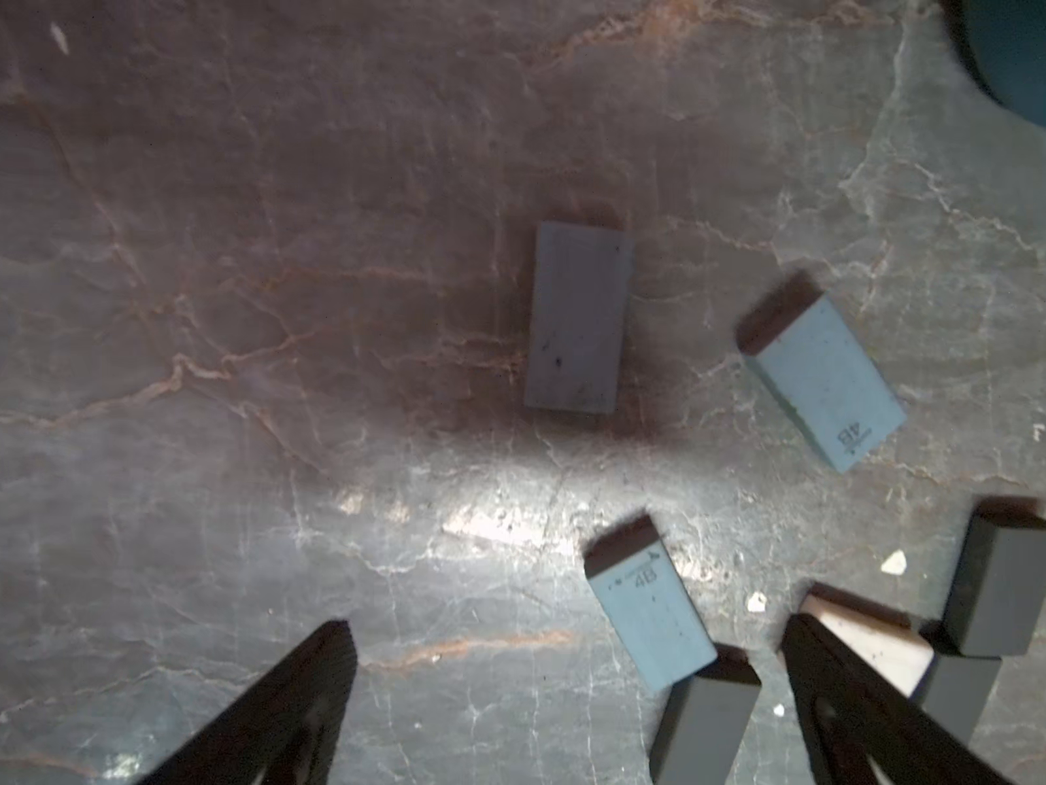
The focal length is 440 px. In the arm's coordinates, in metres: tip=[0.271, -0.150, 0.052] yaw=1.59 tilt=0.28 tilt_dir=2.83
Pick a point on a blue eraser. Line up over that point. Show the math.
Blue eraser: at (652, 619)
Going straight down, the gripper lands at: (555, 534)
Gap right in the image ~ 0.029 m
Gap up in the image ~ -0.023 m
Image right, in the arm's axes = (cos(yaw), sin(yaw)) = (cos(1.59), sin(1.59)) = (-0.019, 1.000)
Image up, in the arm's axes = (-sin(yaw), cos(yaw)) = (-1.000, -0.019)
Move = gap right * image right + gap up * image up = 0.029 * (-0.019, 1.000) + (-0.023) * (-1.000, -0.019) = (0.022, 0.029) m
New position = tip + move = (0.271, -0.150) + (0.022, 0.029) = (0.293, -0.121) m
Length of the move = sqrt(0.022**2 + 0.029**2) = 0.036 m
Already lined up (within 0.02 m)? 0.036 >= 0.02, so no
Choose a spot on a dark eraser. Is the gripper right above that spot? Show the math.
Dark eraser: at (701, 720)
Going straight down, the gripper lands at: (555, 534)
Gap right in the image ~ 0.046 m
Gap up in the image ~ -0.060 m
Image right, in the arm's axes = (cos(yaw), sin(yaw)) = (cos(1.59), sin(1.59)) = (-0.019, 1.000)
Image up, in the arm's axes = (-sin(yaw), cos(yaw)) = (-1.000, -0.019)
Move = gap right * image right + gap up * image up = 0.046 * (-0.019, 1.000) + (-0.060) * (-1.000, -0.019) = (0.059, 0.047) m
New position = tip + move = (0.271, -0.150) + (0.059, 0.047) = (0.330, -0.103) m
Length of the move = sqrt(0.059**2 + 0.047**2) = 0.075 m
Lined up (within 0.02 m)? 0.075 >= 0.02, so no
